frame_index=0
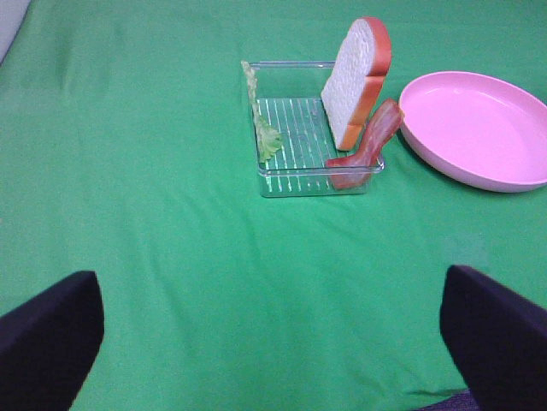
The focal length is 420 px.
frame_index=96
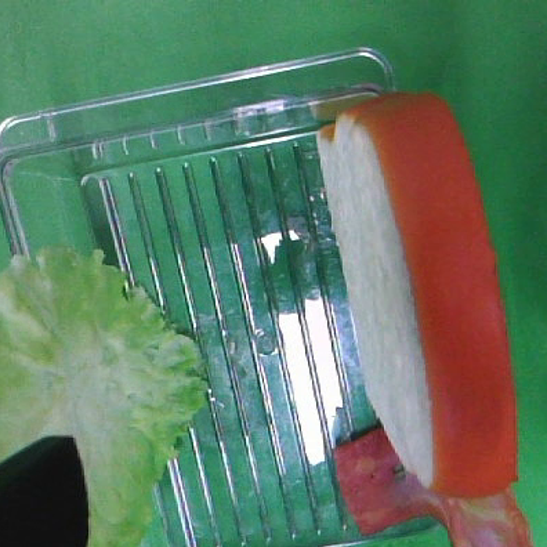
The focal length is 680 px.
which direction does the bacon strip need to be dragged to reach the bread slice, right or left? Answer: left
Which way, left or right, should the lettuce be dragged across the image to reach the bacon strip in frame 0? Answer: right
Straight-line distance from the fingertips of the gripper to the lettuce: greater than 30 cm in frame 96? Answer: No
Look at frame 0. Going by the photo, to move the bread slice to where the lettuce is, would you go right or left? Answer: left
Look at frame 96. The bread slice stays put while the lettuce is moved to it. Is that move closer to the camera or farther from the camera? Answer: closer
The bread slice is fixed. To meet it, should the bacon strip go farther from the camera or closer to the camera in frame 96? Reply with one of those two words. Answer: closer
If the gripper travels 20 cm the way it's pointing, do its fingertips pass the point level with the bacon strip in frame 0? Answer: No
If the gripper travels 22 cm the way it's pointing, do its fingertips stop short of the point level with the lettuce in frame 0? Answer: Yes
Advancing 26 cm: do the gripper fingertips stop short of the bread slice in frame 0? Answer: Yes
